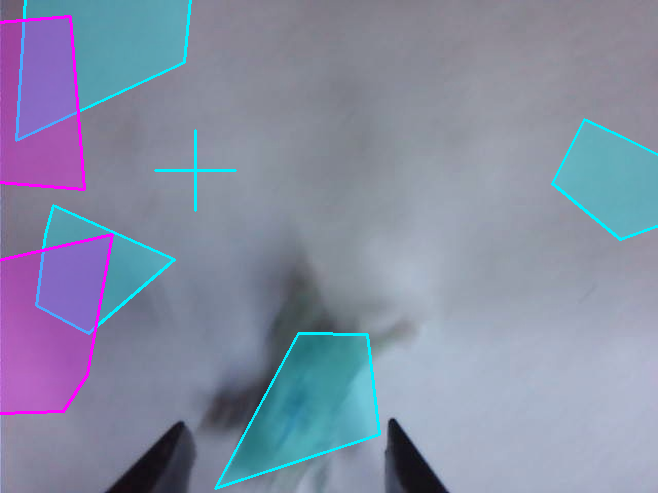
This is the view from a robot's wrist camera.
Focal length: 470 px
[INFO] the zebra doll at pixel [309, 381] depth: 131 mm
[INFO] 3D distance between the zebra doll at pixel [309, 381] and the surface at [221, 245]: 45 mm
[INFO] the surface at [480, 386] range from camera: 124 mm
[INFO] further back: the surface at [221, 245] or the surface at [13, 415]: the surface at [13, 415]
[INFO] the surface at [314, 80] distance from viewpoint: 109 mm
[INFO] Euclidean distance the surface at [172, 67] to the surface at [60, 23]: 30 mm
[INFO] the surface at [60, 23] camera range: 115 mm
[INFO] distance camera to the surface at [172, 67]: 113 mm
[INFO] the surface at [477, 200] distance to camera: 111 mm
